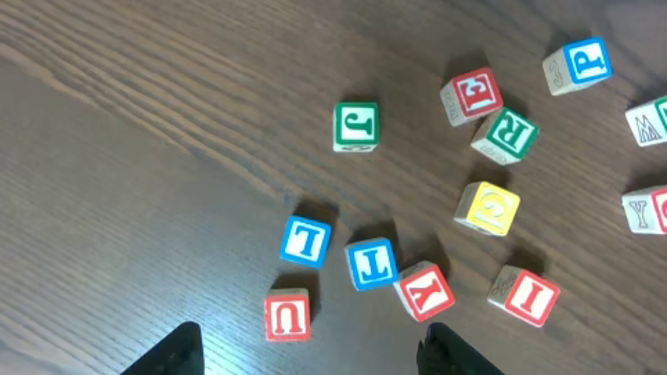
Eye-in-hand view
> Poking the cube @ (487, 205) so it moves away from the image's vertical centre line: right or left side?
left
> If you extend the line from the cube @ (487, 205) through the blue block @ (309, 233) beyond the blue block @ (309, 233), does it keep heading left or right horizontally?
left
